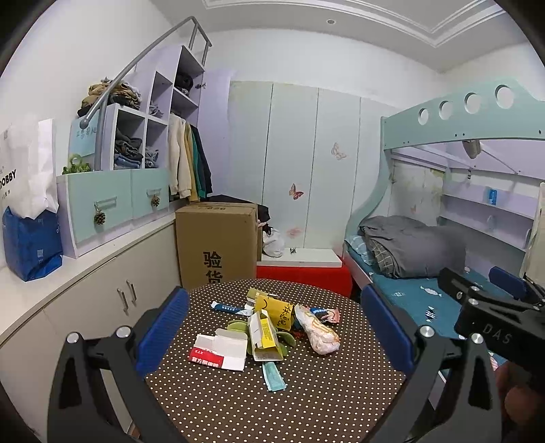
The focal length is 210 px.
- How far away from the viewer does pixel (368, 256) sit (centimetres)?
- Around 153 cm
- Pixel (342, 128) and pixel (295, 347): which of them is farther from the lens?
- Pixel (342, 128)
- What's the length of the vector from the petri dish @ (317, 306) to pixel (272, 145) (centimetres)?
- Not in frame
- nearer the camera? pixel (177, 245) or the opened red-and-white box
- The opened red-and-white box
